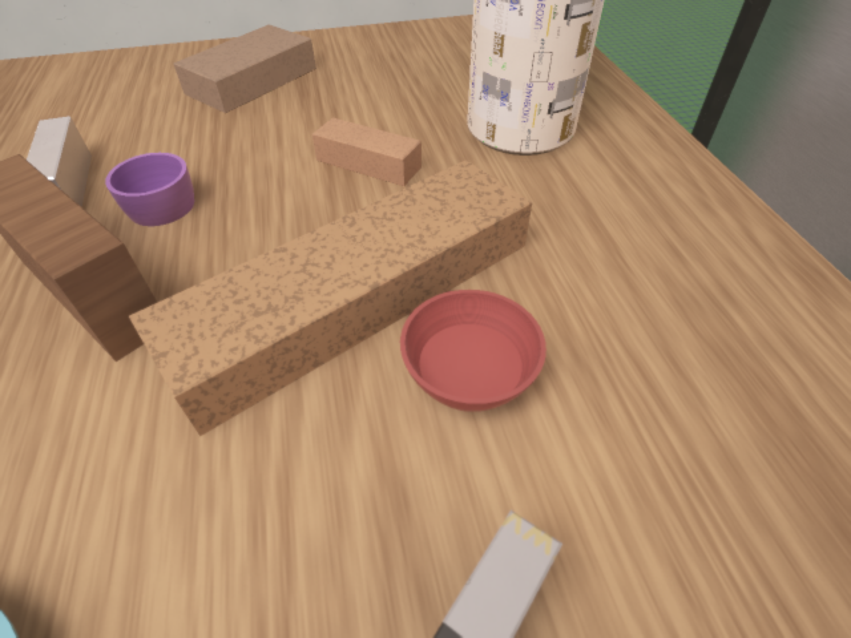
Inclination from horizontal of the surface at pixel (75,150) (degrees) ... 90
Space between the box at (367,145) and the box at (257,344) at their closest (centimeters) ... 3.5
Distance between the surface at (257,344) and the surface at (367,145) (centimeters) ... 16.5
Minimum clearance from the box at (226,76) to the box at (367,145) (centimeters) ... 9.4
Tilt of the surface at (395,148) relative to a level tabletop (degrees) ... 1
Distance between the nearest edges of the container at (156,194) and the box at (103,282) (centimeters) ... 2.6
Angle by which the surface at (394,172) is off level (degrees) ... 90
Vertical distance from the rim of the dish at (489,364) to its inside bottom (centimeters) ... 1.5
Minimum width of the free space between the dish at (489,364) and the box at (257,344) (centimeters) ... 1.2
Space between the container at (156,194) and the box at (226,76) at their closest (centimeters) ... 8.9
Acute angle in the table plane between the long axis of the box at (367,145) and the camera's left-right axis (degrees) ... 27
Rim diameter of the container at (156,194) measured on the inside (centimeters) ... 3.8
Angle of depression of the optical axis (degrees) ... 49
